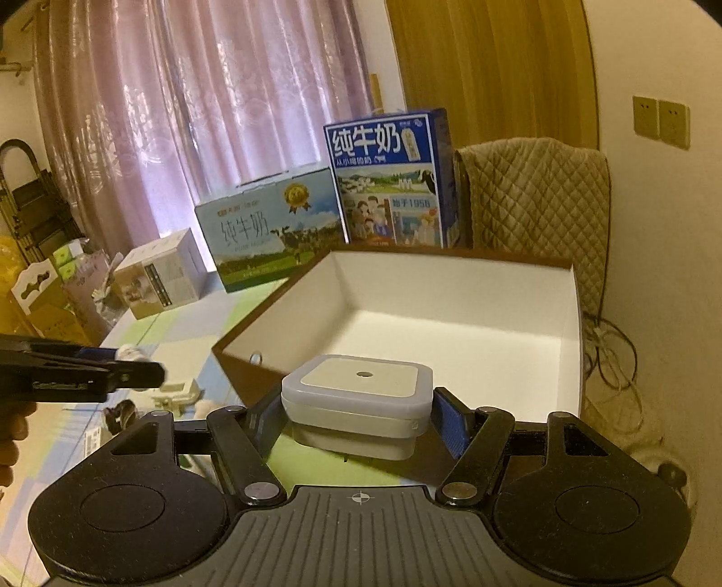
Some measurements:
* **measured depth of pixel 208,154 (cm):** 134.8
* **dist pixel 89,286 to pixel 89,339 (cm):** 22.6
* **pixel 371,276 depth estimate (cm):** 48.3
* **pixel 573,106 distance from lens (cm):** 57.4
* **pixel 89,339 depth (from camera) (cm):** 101.8
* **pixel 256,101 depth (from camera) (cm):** 124.8
